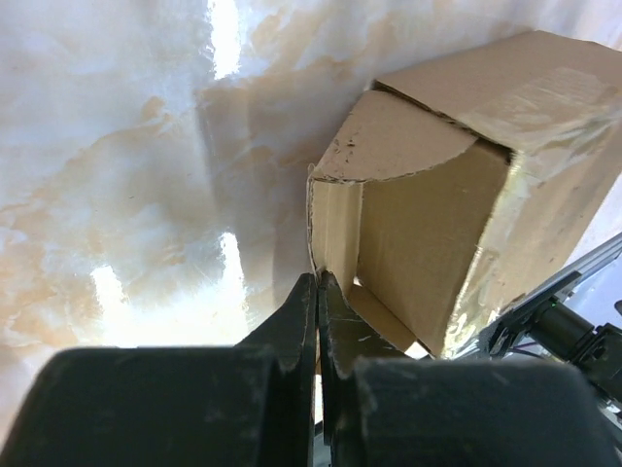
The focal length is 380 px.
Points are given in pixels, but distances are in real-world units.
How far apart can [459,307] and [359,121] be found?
8.2cm

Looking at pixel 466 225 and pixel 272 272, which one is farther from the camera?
pixel 272 272

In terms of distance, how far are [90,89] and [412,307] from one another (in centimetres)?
14.2

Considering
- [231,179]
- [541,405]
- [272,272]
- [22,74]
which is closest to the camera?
[541,405]

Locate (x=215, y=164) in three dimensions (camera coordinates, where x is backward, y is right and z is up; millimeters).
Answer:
(-121, -32, 22)

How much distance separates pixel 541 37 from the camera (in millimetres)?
166

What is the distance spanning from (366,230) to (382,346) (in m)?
0.089

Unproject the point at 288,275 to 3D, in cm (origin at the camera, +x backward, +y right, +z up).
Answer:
(-17.6, -1.3, -1.9)

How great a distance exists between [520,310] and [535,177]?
434 mm

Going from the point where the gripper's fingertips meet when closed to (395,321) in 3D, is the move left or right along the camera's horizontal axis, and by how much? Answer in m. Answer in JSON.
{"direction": "right", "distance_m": 0.037}

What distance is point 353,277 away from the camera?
0.622 ft

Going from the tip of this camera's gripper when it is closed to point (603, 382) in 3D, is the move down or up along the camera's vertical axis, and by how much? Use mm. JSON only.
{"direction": "down", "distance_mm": 151}

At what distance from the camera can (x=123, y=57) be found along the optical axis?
0.090 m

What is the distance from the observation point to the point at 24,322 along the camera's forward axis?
0.375 feet

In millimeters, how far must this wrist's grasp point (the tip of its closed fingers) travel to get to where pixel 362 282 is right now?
47

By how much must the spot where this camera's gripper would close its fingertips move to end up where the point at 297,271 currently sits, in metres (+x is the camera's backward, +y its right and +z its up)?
(-0.029, -0.009, 0.001)

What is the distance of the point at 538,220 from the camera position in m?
0.142

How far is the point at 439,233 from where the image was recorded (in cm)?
13.5

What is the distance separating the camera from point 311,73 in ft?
0.400

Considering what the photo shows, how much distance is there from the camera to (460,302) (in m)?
0.145

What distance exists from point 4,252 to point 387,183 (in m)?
0.121

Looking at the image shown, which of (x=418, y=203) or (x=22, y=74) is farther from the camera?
(x=418, y=203)

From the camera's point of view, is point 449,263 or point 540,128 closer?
point 540,128

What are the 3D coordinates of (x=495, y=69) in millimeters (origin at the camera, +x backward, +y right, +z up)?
(-141, 67, 62)

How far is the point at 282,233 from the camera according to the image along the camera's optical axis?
15.7 centimetres

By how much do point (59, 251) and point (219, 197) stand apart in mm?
49

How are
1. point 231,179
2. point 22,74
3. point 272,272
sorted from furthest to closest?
1. point 272,272
2. point 231,179
3. point 22,74
